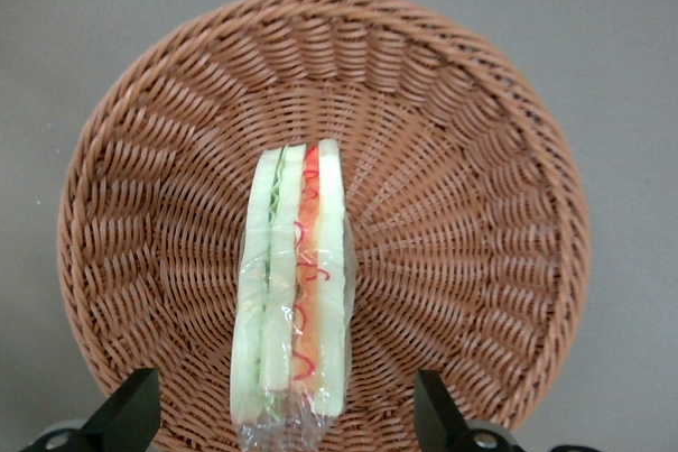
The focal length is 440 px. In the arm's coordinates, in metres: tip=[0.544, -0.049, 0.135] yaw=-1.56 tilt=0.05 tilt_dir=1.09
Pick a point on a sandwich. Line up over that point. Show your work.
Sandwich: pixel (291, 298)
Spot straight below the gripper: (293, 363)
Error right in the picture ≈ -0.002 m
Error up in the picture ≈ 0.023 m
Picture right, in the arm's axes = (cos(yaw), sin(yaw)) = (cos(-1.56), sin(-1.56)) = (0.011, -1.000)
Picture up, in the arm's axes = (-sin(yaw), cos(yaw)) = (1.000, 0.011)
Move = error right × picture right + error up × picture up = -0.002 × (0.011, -1.000) + 0.023 × (1.000, 0.011) = (0.023, 0.002) m
New position = tip + move = (0.544, -0.049) + (0.023, 0.002) = (0.567, -0.047) m
Distance to move = √(0.023² + 0.002²) = 0.023 m
Already lined up (within 0.02 m)? 0.023 ≥ 0.02, so no
